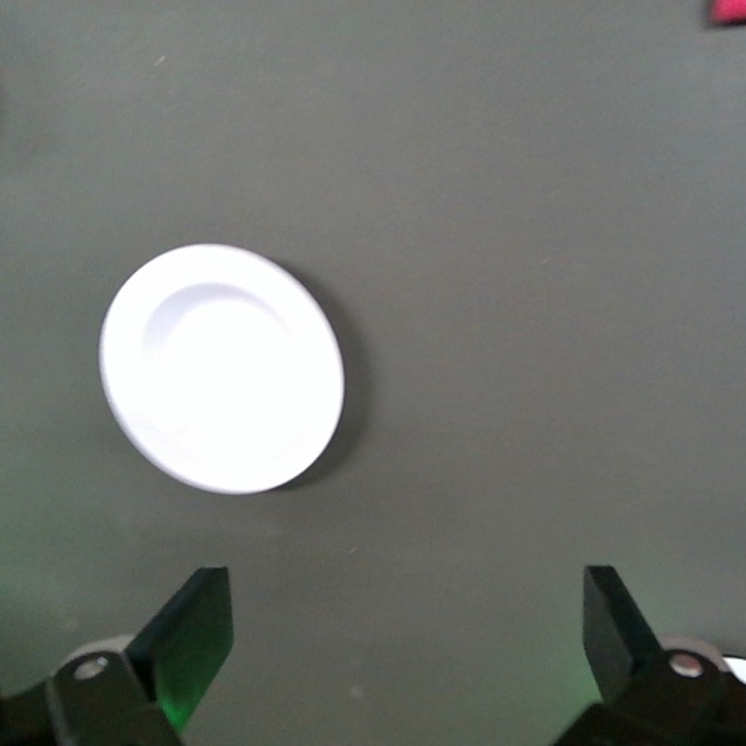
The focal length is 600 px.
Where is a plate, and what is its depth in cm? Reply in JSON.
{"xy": [221, 369], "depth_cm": 54.0}
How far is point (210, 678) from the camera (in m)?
0.136
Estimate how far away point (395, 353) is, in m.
0.521
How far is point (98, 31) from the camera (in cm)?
48.7
